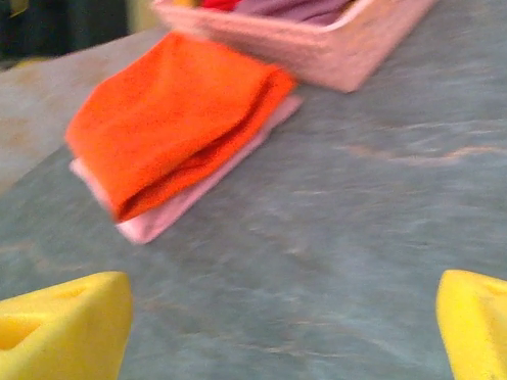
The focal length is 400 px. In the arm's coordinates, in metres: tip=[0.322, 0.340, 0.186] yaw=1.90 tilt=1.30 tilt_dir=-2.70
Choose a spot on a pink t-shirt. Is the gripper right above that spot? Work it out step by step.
Pink t-shirt: pixel (155, 220)
Spot straight below the gripper: below the picture
Error right in the picture: about -0.183 m
Error up in the picture: about 0.172 m
Picture right, in the arm's axes = (cos(yaw), sin(yaw)) = (cos(1.90), sin(1.90)) = (-0.323, 0.946)
Picture up, in the arm's axes = (-sin(yaw), cos(yaw)) = (-0.946, -0.323)
Move = error right * picture right + error up * picture up = -0.183 * (-0.323, 0.946) + 0.172 * (-0.946, -0.323) = (-0.104, -0.229) m
Goal = tip + move = (0.322, 0.340) + (-0.104, -0.229) = (0.218, 0.111) m
Length of the move = sqrt((-0.104)^2 + (-0.229)^2) = 0.252 m
Lined up (within 0.02 m)? 0.252 >= 0.02, so no
